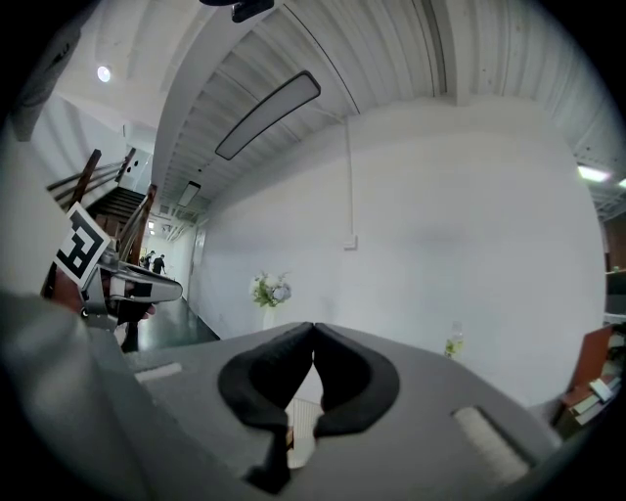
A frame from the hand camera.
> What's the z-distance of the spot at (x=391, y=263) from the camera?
about 75.8 centimetres
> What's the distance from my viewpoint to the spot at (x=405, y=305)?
about 67.8 centimetres
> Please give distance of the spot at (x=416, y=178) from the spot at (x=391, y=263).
about 54.0 centimetres
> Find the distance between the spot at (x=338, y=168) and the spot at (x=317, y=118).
about 68.7 centimetres
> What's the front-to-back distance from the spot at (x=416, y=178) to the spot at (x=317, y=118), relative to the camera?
about 44.3 centimetres
